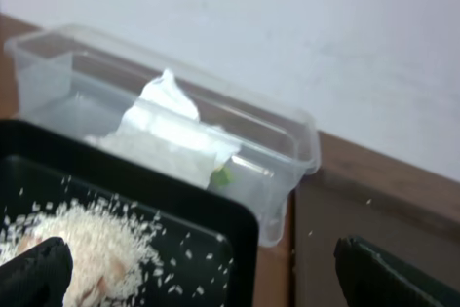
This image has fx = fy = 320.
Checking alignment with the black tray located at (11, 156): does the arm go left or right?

left

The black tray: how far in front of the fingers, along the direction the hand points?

21.0 cm

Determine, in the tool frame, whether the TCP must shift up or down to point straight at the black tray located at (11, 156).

down

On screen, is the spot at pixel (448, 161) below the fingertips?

no

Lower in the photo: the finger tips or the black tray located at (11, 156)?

the finger tips

